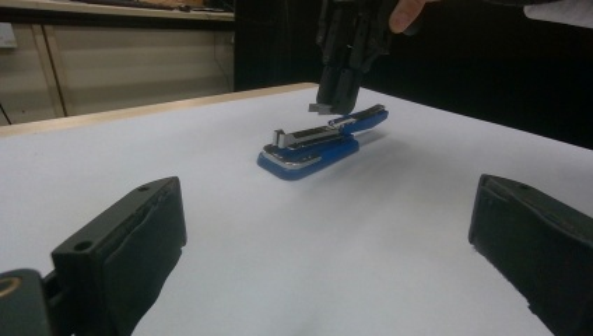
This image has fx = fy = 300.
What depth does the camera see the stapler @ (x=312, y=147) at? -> 33.3 centimeters, roughly.
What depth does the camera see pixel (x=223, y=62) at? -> 169.4 centimeters, roughly.
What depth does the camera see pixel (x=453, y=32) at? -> 77.9 centimeters, roughly.
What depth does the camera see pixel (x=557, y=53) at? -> 66.2 centimeters, roughly.
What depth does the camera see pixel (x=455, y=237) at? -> 25.5 centimeters, roughly.
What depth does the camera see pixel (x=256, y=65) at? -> 150.5 centimeters, roughly.
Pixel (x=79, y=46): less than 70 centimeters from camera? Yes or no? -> no
